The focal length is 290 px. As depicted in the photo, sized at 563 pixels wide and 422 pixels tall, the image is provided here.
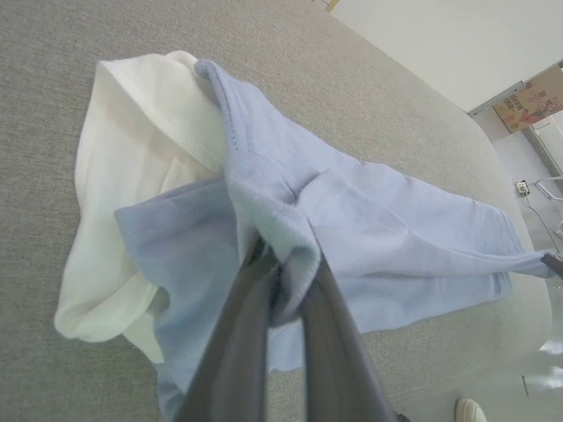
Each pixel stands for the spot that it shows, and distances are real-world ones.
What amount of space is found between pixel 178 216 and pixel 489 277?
38.7cm

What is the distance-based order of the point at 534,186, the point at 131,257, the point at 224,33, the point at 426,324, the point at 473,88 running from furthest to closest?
the point at 534,186, the point at 473,88, the point at 426,324, the point at 224,33, the point at 131,257

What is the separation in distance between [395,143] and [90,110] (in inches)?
12.20

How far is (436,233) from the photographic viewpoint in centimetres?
31.7

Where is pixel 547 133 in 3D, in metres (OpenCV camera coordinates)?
(2.684, -0.777, 2.820)

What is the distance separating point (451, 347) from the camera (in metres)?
0.30

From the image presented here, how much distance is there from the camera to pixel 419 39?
115.5 centimetres

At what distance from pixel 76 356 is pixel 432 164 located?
414mm

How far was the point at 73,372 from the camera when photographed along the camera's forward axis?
0.421 feet

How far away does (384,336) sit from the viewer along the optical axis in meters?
0.25

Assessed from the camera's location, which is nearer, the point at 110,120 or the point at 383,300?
the point at 110,120

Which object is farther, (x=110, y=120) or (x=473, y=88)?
(x=473, y=88)

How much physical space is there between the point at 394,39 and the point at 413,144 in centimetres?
103.8

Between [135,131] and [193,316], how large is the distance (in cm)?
11.0

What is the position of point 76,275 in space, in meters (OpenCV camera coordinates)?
(-0.096, 0.030, 0.130)

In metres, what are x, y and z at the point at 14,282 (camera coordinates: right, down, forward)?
(-0.120, 0.033, 0.122)

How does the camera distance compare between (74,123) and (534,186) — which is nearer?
(74,123)

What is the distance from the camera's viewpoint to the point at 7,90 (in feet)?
0.45

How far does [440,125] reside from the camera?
1.527 feet

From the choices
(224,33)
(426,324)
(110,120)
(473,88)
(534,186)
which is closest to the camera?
(110,120)

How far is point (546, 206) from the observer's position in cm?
220.5

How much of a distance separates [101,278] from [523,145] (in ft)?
11.13

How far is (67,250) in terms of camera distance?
0.14 meters
